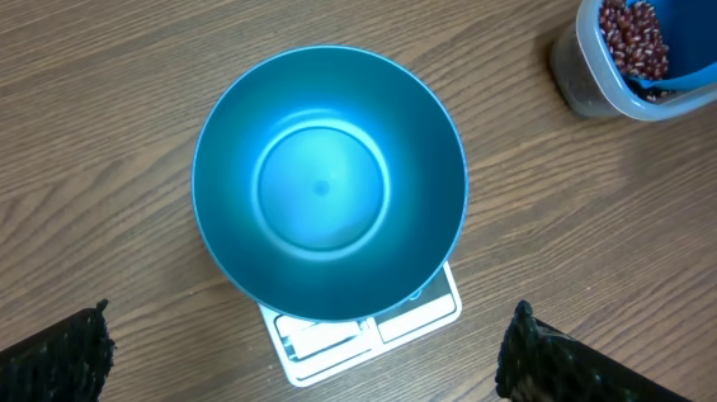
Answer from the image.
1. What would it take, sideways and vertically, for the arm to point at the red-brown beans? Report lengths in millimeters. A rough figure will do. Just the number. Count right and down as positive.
+249, -38
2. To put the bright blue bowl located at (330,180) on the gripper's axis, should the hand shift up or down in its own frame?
down
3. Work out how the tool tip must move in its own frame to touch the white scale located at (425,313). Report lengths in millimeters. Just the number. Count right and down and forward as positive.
+92, +166, +183
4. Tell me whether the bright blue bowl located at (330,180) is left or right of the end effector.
right
